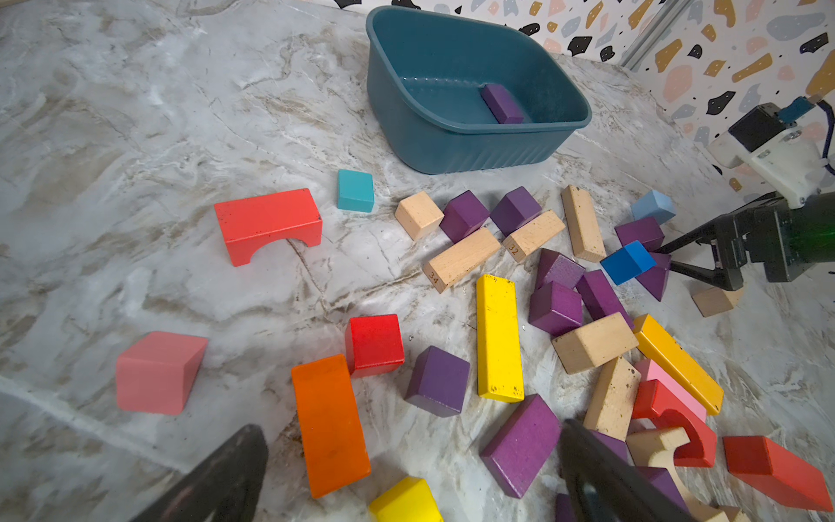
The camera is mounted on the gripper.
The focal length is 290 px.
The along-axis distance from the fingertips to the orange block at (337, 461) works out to 2.5 centimeters.
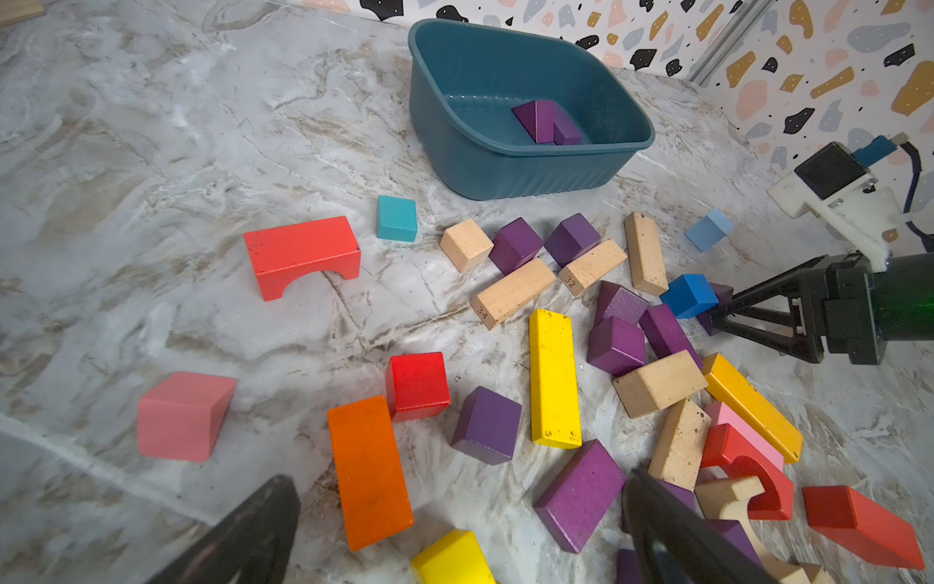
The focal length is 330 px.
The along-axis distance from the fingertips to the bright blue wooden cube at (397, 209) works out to 18.3 centimeters.
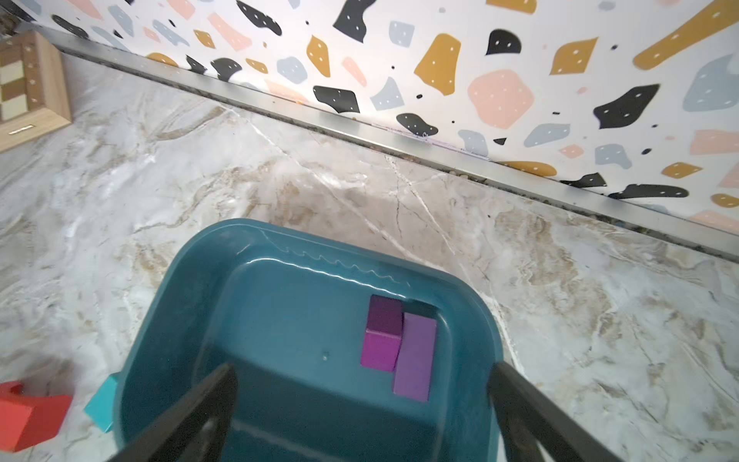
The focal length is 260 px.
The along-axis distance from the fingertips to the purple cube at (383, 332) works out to 9.0 centimeters.
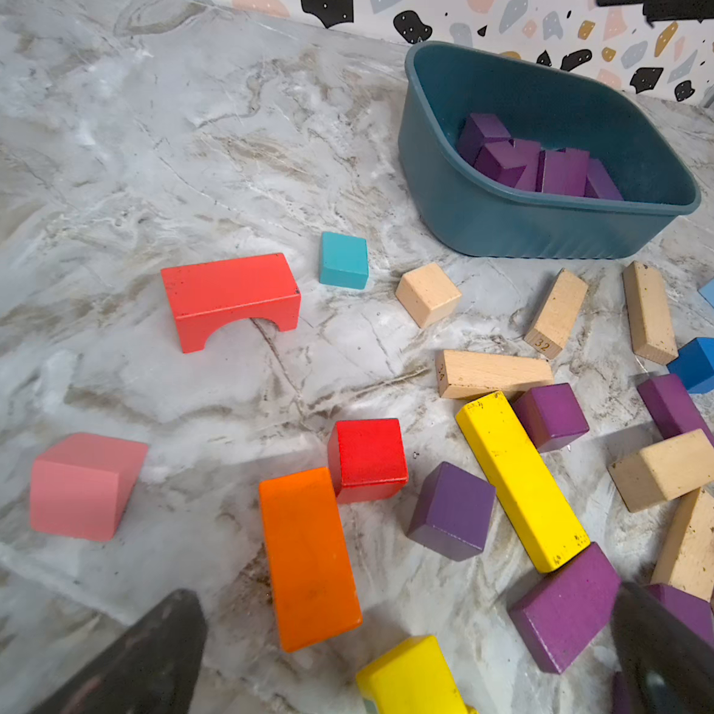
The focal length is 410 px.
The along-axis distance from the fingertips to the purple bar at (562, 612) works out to 6.0 centimeters.
